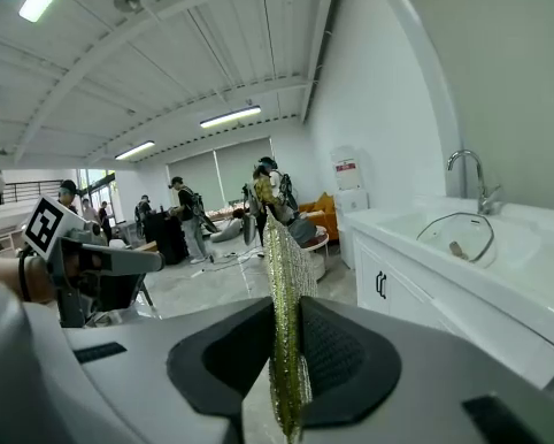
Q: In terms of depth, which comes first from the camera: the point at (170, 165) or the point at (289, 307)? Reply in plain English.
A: When the point at (170, 165) and the point at (289, 307) are compared by distance to the camera, the closer is the point at (289, 307).
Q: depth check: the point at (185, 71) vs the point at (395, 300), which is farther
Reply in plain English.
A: When the point at (185, 71) and the point at (395, 300) are compared by camera distance, the farther is the point at (185, 71).
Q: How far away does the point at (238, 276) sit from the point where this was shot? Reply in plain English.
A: In this image, the depth of the point at (238, 276) is roughly 2.34 metres.
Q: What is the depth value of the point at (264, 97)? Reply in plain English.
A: The z-distance from the camera to the point at (264, 97) is 3.08 metres.
